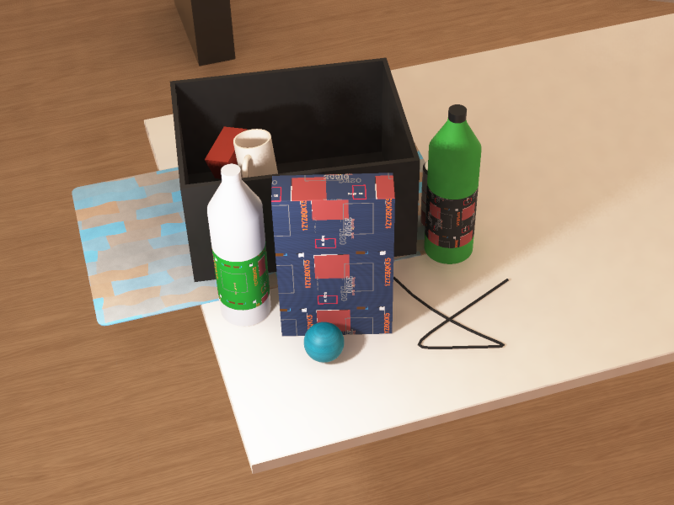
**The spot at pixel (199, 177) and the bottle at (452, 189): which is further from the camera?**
the spot at pixel (199, 177)

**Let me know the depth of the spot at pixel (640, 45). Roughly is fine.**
2.5 meters

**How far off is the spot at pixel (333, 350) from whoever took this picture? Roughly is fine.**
1.9 meters

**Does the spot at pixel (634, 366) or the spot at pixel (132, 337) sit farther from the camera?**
the spot at pixel (132, 337)

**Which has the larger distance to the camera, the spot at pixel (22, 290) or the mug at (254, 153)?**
the spot at pixel (22, 290)

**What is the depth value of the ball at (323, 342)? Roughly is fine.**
1.9 meters

